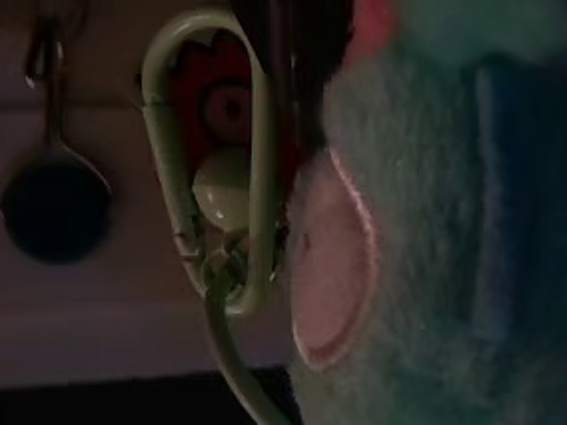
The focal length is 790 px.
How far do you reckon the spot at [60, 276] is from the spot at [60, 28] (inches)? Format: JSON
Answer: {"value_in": 1.7}
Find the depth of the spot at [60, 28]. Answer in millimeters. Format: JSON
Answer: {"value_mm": 137}
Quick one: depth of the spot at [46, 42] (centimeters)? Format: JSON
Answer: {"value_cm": 13.7}
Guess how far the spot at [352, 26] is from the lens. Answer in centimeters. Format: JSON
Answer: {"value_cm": 6.8}
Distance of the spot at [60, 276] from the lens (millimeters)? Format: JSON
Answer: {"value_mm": 146}
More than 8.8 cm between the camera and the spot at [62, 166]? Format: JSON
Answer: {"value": true}
